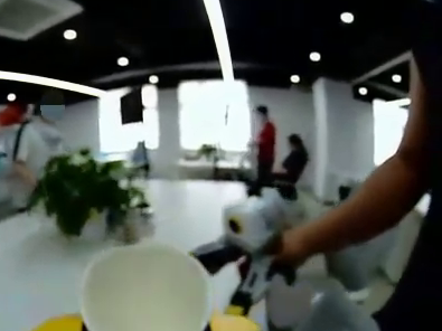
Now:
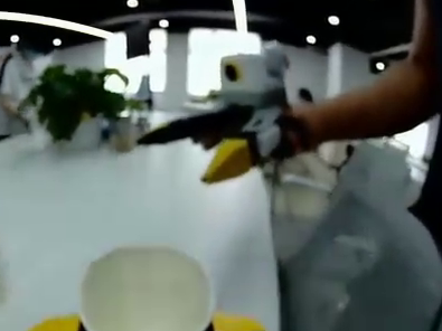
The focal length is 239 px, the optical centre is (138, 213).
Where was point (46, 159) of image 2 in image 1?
[54, 252]
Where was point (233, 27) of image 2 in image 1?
[220, 76]
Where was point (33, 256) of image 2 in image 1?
out of view
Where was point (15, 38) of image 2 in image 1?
[11, 97]
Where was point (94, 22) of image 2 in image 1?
[87, 81]
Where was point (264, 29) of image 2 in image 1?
[250, 75]
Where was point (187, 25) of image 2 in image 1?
[176, 78]
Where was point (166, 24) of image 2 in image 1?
[155, 79]
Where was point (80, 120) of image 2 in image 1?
[87, 216]
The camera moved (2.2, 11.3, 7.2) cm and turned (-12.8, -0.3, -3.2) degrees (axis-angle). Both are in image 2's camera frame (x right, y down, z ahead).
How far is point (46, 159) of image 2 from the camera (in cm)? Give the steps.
Same point in image 1: (54, 252)
Lens distortion: too large to triangulate
Estimated depth: about 70.5 cm
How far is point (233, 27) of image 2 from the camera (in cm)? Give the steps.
Same point in image 1: (220, 76)
Lens distortion: too large to triangulate
Estimated depth: about 360.0 cm
